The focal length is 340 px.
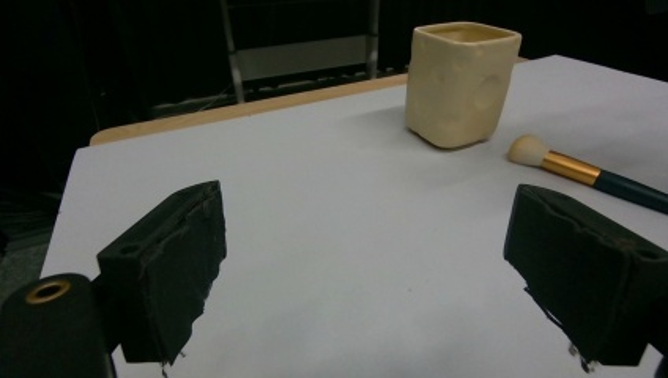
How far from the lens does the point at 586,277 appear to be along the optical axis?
0.228 feet

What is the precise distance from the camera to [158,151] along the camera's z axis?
14.89 inches

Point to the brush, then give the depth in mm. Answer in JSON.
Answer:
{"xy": [585, 167], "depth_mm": 310}

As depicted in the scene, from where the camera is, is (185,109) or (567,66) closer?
(567,66)

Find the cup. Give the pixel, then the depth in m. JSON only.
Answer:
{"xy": [460, 82], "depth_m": 0.320}

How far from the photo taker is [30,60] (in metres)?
1.053

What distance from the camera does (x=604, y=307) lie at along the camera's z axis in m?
0.066

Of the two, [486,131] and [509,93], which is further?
[509,93]

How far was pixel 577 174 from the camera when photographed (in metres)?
0.312

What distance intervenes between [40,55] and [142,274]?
1397 mm

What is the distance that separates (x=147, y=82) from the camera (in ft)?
6.391

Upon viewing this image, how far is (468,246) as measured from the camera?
25.4 centimetres

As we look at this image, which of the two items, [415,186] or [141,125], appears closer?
[415,186]

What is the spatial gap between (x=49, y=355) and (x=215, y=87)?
7.345ft

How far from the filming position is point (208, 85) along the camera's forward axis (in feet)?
6.779

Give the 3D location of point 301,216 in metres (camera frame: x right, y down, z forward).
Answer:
(-0.027, 0.023, 0.285)

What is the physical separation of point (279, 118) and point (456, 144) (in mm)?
220

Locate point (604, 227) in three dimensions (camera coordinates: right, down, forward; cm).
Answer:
(5.6, 0.8, 7.0)

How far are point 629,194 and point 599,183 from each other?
2.2 centimetres
